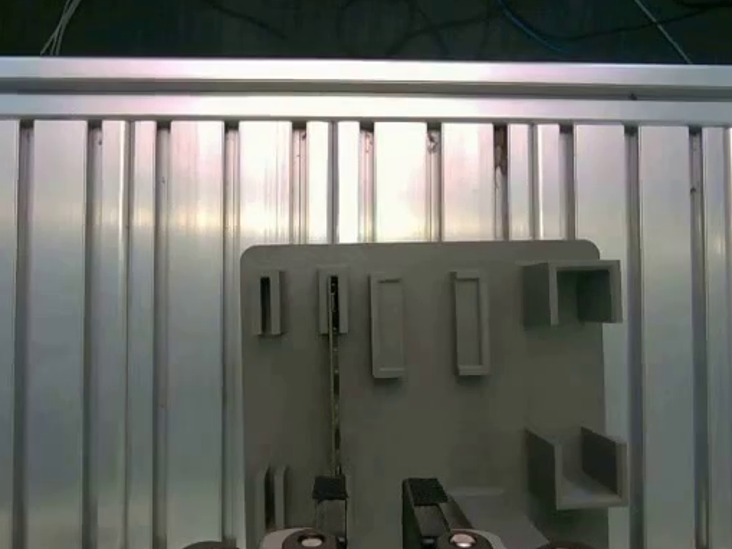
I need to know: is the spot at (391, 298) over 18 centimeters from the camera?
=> yes
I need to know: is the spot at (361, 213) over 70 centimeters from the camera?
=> no
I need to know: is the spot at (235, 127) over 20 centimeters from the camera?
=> yes
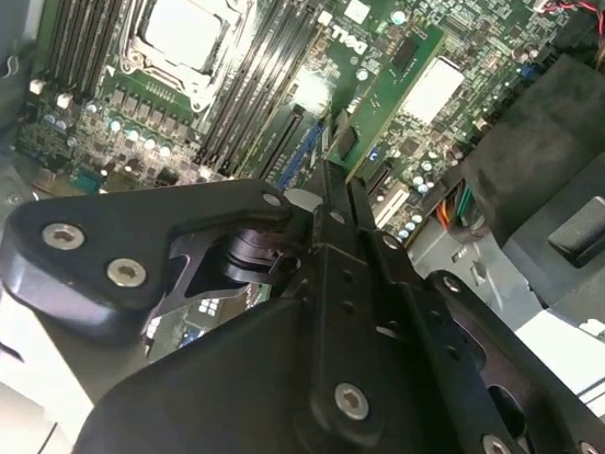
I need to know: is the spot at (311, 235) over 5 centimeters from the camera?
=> yes
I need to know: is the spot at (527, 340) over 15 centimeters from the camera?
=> yes
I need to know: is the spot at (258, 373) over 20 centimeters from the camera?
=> no
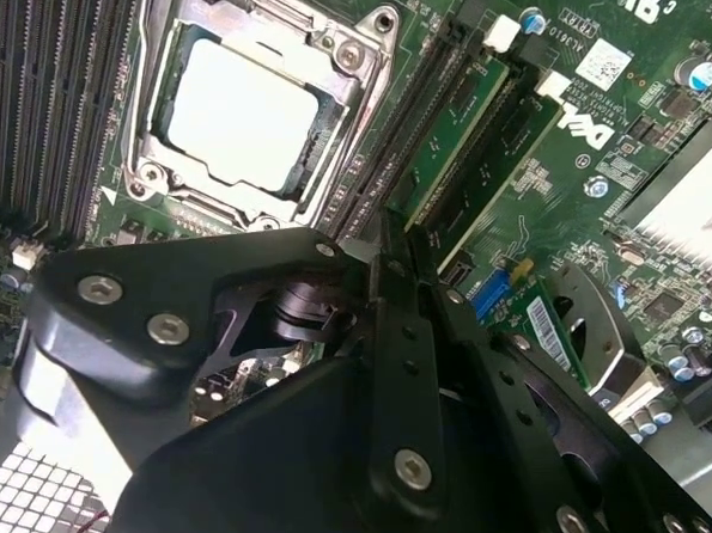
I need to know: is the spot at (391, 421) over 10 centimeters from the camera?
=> no
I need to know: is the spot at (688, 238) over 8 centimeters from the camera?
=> yes
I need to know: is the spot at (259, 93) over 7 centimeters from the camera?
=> yes
